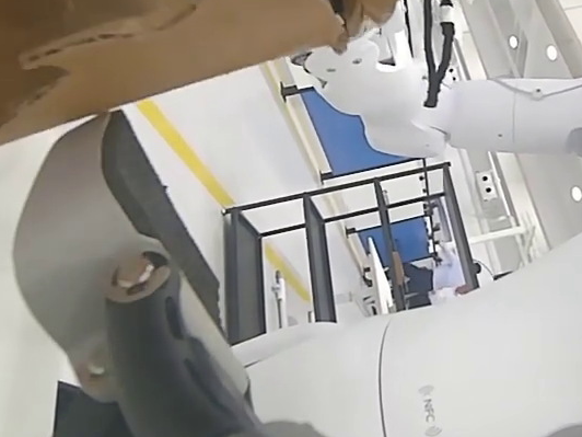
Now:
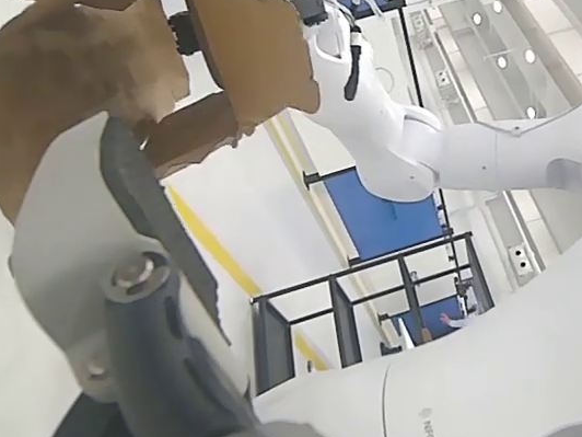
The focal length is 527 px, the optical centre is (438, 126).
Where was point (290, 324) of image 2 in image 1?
[261, 236]
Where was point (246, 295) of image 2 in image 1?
[218, 205]
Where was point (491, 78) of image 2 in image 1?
[477, 3]
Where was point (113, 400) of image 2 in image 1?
on the gripper
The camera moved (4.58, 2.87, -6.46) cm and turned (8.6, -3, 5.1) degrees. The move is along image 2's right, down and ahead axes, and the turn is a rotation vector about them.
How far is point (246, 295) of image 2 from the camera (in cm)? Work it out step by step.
In image 1: (218, 205)
Lens distortion: small
With the camera's turn undone = (218, 205) rotated by (-8.6, 3, -5.1) degrees = (254, 304)
Parallax in y = 304 - 295 = 9 px, too small to triangulate
Estimated depth: about 244.2 cm
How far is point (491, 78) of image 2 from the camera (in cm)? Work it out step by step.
In image 1: (477, 3)
Lens distortion: small
With the camera's turn undone = (477, 3) rotated by (-8.6, 3, -5.1) degrees = (496, 80)
Parallax in x = 496 - 491 = 5 px, too small to triangulate
Estimated depth: about 642.8 cm
